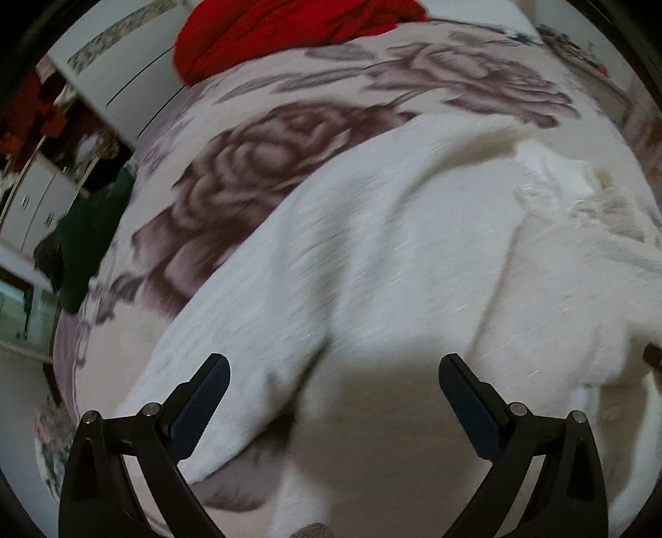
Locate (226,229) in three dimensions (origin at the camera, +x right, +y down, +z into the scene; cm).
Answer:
(-13.3, -6.6, 28.3)

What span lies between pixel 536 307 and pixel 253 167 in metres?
0.372

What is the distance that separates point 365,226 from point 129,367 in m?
0.357

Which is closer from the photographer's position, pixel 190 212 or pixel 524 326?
pixel 524 326

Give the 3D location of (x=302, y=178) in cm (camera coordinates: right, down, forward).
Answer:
(-4.1, -12.8, 28.9)

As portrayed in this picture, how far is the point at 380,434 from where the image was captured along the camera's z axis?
167 millimetres

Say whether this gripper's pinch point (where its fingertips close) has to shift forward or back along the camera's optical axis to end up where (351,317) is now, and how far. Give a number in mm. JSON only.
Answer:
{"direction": "forward", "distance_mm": 64}

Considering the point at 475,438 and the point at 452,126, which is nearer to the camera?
the point at 475,438

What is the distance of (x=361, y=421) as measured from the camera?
173mm

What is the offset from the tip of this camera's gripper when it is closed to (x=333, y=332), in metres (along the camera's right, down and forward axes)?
(-0.002, 0.003, 0.063)

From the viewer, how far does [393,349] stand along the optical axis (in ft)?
0.601

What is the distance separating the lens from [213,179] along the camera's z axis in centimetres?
32.7

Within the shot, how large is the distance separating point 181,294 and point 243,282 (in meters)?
0.113

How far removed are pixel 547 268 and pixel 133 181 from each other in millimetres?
783

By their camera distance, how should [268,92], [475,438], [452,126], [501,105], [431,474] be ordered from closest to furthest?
[475,438] → [431,474] → [452,126] → [501,105] → [268,92]

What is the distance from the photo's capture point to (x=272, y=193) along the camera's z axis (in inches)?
11.40

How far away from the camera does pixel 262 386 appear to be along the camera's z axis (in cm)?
18.5

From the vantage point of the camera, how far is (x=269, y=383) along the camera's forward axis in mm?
185

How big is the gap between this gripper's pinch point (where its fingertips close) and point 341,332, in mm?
63

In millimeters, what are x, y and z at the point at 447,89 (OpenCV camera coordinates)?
(204, -357, 328)

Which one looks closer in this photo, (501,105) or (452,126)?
(452,126)

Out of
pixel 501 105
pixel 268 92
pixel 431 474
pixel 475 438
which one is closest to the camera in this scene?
pixel 475 438

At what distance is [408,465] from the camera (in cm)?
15.4

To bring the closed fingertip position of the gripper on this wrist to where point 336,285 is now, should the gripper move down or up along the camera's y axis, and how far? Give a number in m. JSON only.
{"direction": "up", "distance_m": 0.034}

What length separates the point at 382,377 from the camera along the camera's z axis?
18.0cm

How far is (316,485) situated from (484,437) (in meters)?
0.170

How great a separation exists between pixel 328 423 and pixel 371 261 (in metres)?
0.135
